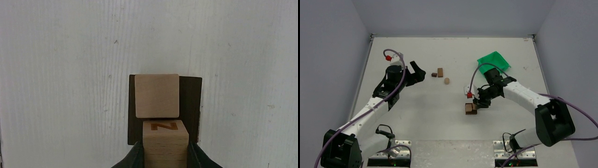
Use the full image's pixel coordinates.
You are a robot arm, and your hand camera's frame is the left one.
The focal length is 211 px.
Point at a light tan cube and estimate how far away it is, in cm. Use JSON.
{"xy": [156, 95], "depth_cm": 14.3}
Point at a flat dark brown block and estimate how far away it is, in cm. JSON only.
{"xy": [191, 105], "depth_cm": 17.3}
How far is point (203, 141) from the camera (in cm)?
20.9
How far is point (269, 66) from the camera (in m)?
0.197
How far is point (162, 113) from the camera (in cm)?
14.5
